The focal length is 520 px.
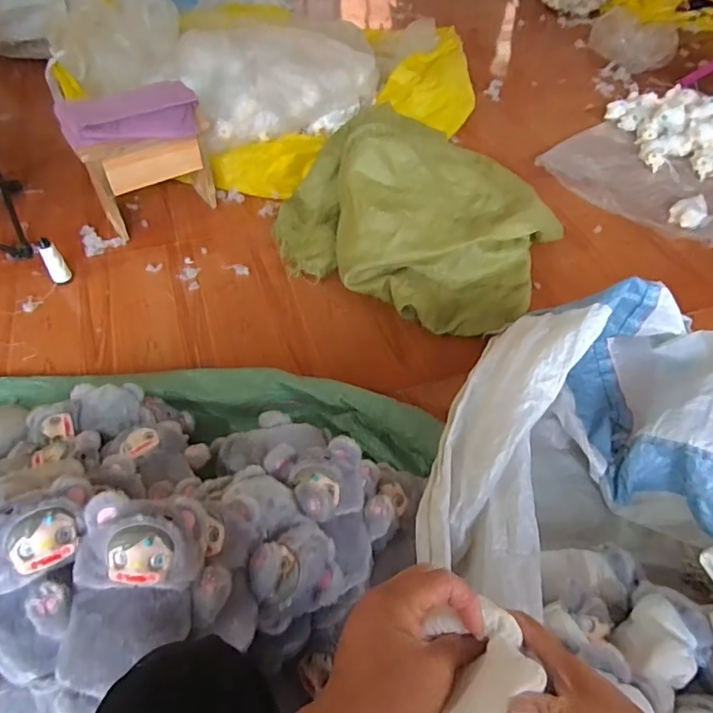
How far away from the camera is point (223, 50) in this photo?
1.352 metres

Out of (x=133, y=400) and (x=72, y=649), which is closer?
(x=72, y=649)

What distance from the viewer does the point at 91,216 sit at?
4.378ft

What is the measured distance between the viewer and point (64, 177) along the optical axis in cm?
145.7

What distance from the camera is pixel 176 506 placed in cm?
54.7

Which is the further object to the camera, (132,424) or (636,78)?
(636,78)

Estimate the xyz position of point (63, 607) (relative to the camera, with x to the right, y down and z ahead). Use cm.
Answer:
(-28.0, 24.0, 49.6)

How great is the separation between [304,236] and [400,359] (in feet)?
1.351

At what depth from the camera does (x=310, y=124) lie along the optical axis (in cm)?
145.9

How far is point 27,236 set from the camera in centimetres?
125.5

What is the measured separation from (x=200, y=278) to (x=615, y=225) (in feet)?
3.481

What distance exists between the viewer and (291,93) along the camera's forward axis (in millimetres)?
1395

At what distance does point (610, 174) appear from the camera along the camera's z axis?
4.897ft

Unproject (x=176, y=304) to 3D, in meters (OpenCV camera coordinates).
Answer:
(-0.398, -0.114, 1.144)

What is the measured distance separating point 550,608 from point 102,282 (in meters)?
1.103

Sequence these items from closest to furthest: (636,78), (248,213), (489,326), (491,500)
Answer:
(491,500) → (489,326) → (248,213) → (636,78)

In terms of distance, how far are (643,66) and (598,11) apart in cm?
47.6

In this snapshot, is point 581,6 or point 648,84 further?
point 581,6

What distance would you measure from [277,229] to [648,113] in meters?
1.234

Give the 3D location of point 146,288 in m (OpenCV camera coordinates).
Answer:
(-0.474, -0.154, 1.171)

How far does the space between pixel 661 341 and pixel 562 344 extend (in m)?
0.235

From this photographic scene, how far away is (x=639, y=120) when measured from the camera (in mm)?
1618

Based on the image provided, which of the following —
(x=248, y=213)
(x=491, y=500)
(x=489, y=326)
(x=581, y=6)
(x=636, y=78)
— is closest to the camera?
(x=491, y=500)
